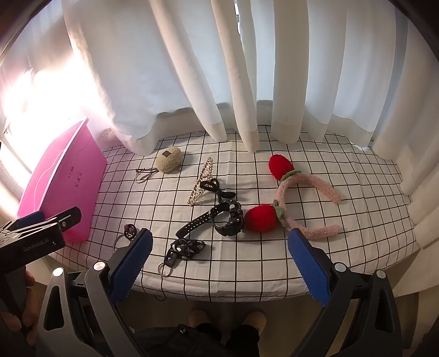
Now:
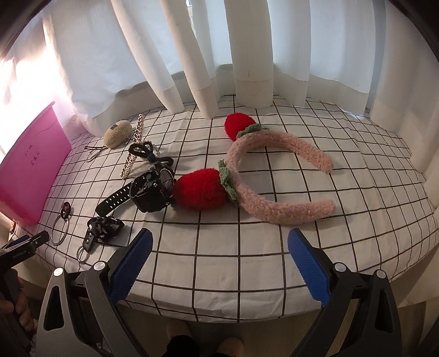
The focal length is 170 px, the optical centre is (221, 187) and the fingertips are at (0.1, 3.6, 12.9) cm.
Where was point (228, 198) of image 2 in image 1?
[280, 225]
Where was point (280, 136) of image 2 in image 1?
[308, 177]
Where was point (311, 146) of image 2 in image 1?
[327, 186]
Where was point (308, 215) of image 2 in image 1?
[324, 234]
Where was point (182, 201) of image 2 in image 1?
[253, 228]
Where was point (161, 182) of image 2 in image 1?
[240, 217]
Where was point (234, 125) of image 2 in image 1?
[278, 168]
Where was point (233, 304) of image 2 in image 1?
[284, 287]
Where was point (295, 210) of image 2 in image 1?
[318, 232]
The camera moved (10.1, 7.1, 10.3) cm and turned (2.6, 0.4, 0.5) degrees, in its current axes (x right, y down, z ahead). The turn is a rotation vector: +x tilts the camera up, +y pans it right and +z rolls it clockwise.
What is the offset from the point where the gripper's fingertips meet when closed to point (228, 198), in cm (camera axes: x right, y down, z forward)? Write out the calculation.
In image 1: (280, 225)
Lens distortion: too large to triangulate
Depth by eye ≈ 20.9 cm
Right of the camera = (x - centre x) * depth / focal length = (228 - 221) * 20.9 / 170 = 0.9 cm
Down from the camera = (y - centre y) * depth / focal length = (198 - 187) * 20.9 / 170 = 1.4 cm
Offset = (right, down, depth) - fingertips = (0.9, 1.4, 20.9) - (0.1, 3.6, 12.9) = (0.8, -2.2, 8.0) cm
Between the fingers? no
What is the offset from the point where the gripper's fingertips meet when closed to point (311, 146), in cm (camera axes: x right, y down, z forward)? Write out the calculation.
In image 1: (327, 186)
Lens distortion: too large to triangulate
Depth by eye ≈ 22.3 cm
Right of the camera ≈ 13.4 cm
Down from the camera ≈ -6.1 cm
Offset = (right, down, depth) - fingertips = (13.4, -6.1, 22.3) - (0.1, 3.6, 12.9) = (13.3, -9.7, 9.4) cm
Between the fingers? no
